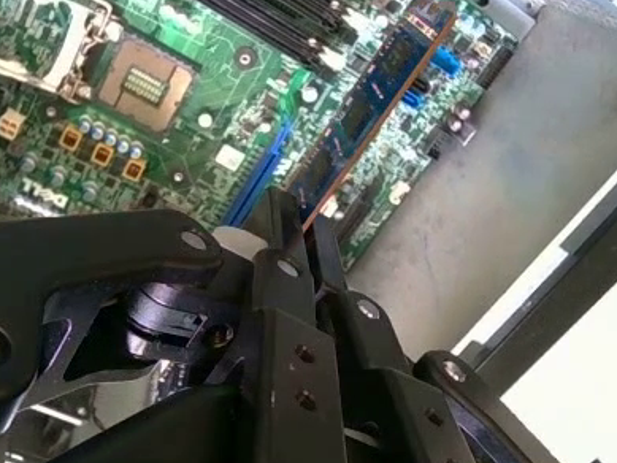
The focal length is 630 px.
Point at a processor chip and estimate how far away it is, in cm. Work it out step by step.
Position in the image: (146, 84)
Opposite edges: (110, 65), (180, 103)
Apparent size = √((180 - 110)² + (103 - 65)²) = 80 px
Physical size ≈ 3.9 cm
Depth = focal length × physical size / apparent size = 630 × 3.9 / 80 = 30.7 cm
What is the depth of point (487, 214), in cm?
29.3
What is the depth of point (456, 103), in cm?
33.6
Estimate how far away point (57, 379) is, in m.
0.09
